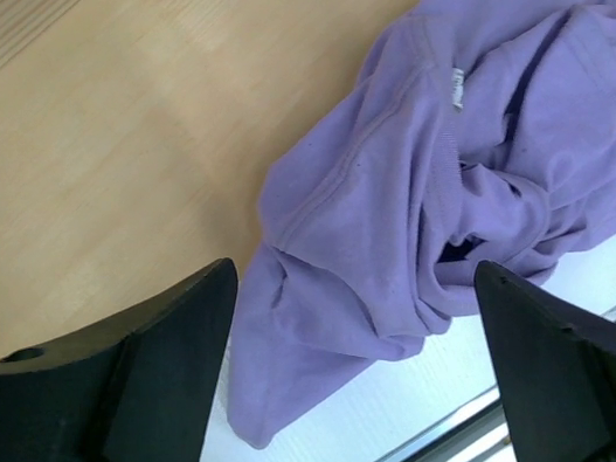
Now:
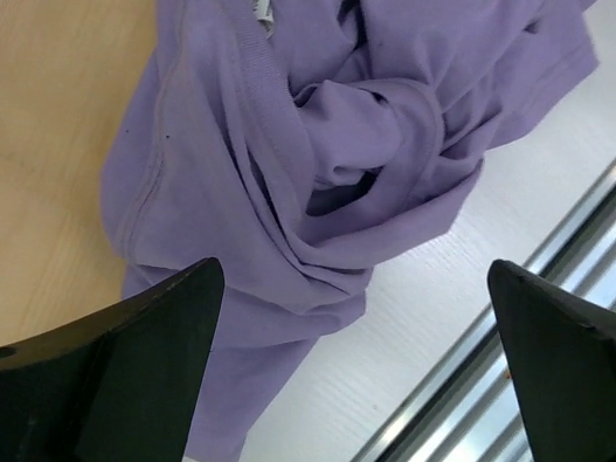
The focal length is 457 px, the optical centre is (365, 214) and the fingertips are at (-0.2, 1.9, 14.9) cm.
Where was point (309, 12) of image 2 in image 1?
[484, 109]
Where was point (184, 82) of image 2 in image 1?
[394, 132]
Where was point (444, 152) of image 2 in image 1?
[536, 246]
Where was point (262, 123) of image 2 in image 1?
[435, 182]
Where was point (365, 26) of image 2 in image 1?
[515, 132]
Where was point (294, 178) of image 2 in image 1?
[445, 231]
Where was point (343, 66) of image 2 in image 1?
[485, 155]
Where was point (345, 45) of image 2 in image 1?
[497, 141]
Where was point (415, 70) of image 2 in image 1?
[541, 178]
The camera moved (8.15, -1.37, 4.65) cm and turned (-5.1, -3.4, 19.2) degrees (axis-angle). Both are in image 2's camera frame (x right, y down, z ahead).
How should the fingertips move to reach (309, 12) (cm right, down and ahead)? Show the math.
In image 1: (484, 109)
Lens distortion: small
Without the rotation = (484, 109) rotated by (5.1, 3.4, -19.2) degrees = (467, 24)
Disparity in x = 467 - 309 = 158 px
Pixels from centre = 467 - 365 = 102 px
Depth = (focal length * move right - pixels from centre * move ahead) / disparity = (457 * 8.15 - 102 * 4.65) / 158 = (3724.55 - 474.3) / 158 = 3250.25 / 158 = 20.6 cm
Right of the camera = (x - centre x) * depth / focal length = (309 - 365) * 20.6 / 457 = -2.5 cm
Down from the camera = (y - centre y) * depth / focal length = (12 - 214) * 20.6 / 457 = -9.1 cm
From the fingertips = (right, down, depth) - fingertips = (-2.5, -9.1, 20.6) - (-0.2, 1.9, 14.9) = (-2.3, -11.0, 5.7) cm
Between the fingers? no
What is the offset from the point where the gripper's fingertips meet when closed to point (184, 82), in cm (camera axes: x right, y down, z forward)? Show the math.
In image 1: (394, 132)
Lens distortion: small
Without the rotation = (394, 132) rotated by (5.1, 3.4, -19.2) degrees = (386, 80)
Disparity in x = 386 - 184 = 202 px
Pixels from centre = 386 - 365 = 21 px
Depth = (focal length * move right - pixels from centre * move ahead) / disparity = (457 * 8.15 - 21 * 4.65) / 202 = (3724.55 - 97.65) / 202 = 3626.9 / 202 = 18.0 cm
Right of the camera = (x - centre x) * depth / focal length = (184 - 365) * 18.0 / 457 = -7.1 cm
Down from the camera = (y - centre y) * depth / focal length = (82 - 214) * 18.0 / 457 = -5.2 cm
From the fingertips = (right, down, depth) - fingertips = (-7.1, -5.2, 18.0) - (-0.2, 1.9, 14.9) = (-6.9, -7.1, 3.1) cm
Between the fingers? no
